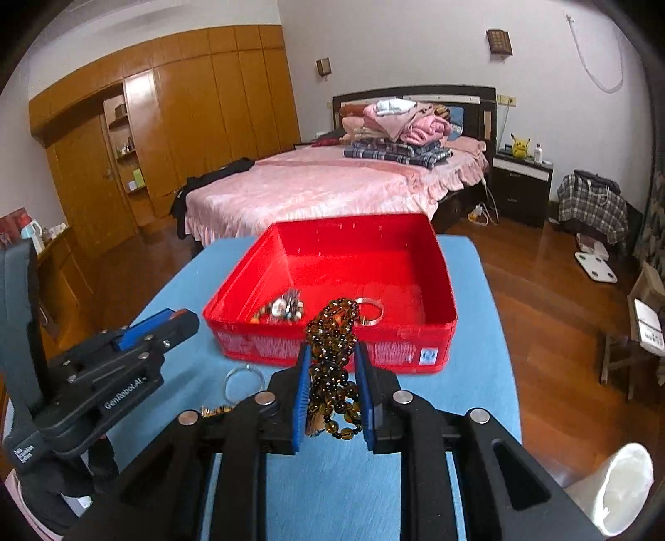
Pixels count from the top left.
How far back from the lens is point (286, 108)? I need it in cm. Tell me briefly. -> Estimated at 304 cm.
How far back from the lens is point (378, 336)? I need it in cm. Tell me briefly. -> Around 20 cm.
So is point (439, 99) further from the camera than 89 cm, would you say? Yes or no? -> yes
